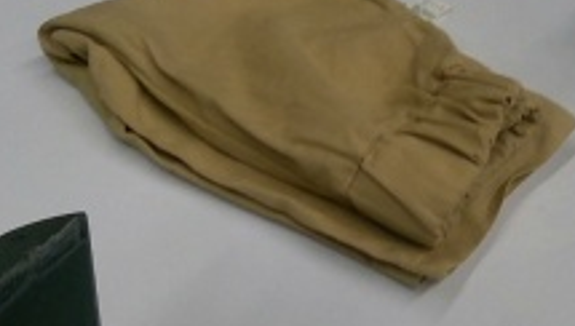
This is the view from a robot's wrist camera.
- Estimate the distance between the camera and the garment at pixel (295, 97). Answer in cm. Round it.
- 25 cm
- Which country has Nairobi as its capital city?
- Kenya
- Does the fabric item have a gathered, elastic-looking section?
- Yes, it does.
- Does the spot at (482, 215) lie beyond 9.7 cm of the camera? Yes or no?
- yes
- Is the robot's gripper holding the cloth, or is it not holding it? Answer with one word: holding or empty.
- Empty
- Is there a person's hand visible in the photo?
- No, there is no hand in view.
